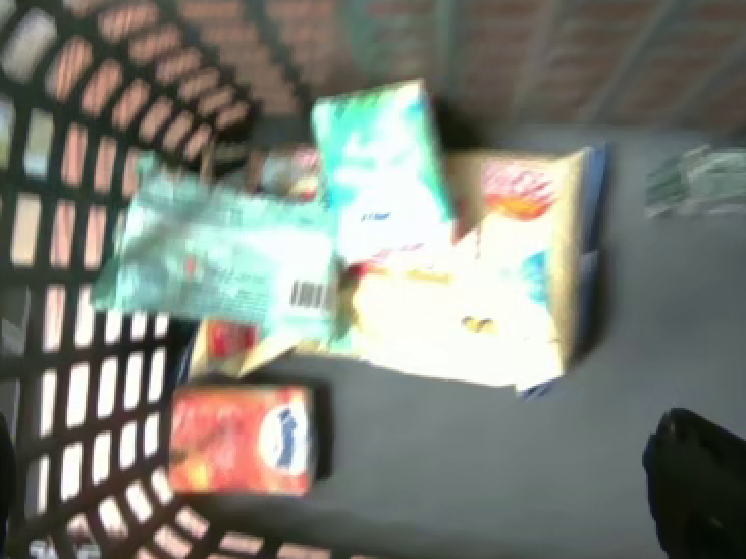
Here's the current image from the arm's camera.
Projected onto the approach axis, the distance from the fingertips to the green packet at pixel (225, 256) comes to 19.1 cm.
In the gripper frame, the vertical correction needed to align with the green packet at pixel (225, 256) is 7.7 cm down.
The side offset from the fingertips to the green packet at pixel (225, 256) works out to 4.4 cm to the left.
